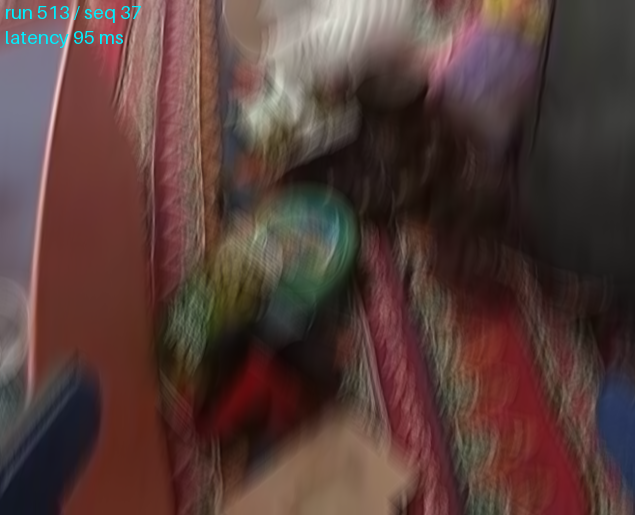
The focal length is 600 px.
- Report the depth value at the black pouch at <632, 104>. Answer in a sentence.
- The camera is 24.0 cm from the black pouch at <632, 104>.
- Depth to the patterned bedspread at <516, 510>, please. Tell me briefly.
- 22.3 cm.
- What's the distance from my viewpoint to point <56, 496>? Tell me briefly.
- Roughly 8.9 cm.
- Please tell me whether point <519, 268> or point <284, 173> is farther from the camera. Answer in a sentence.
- Point <284, 173> lies farther out.
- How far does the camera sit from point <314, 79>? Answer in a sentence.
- It's roughly 31.4 cm from the lens.
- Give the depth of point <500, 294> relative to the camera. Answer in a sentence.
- Point <500, 294> sits about 28.4 cm away.
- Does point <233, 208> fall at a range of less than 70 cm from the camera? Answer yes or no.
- Yes.
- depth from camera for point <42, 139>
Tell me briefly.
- Roughly 30.2 cm from the viewpoint.
